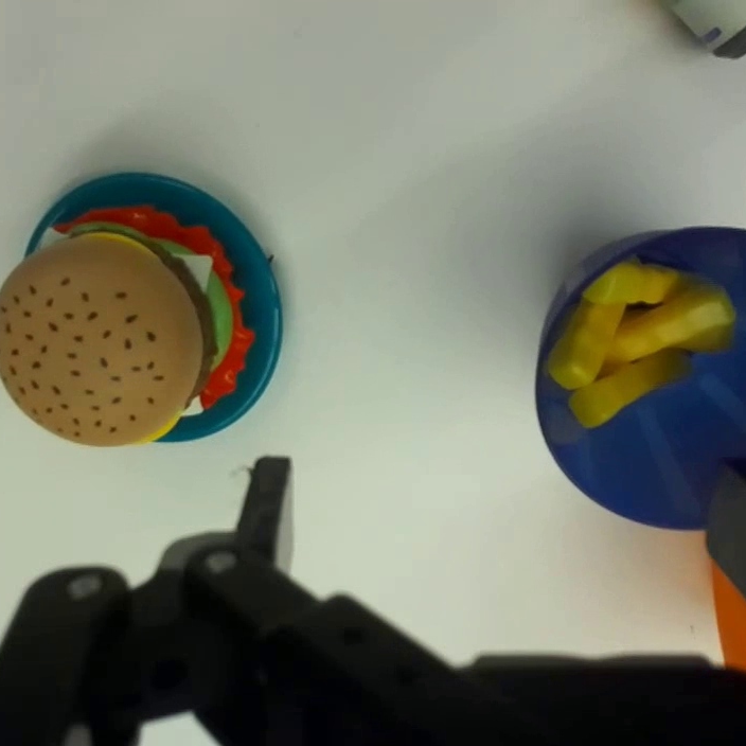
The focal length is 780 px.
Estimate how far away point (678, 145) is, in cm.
24.8
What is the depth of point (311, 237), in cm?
27.4
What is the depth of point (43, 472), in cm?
32.1
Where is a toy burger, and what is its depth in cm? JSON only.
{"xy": [135, 340], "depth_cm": 22.5}
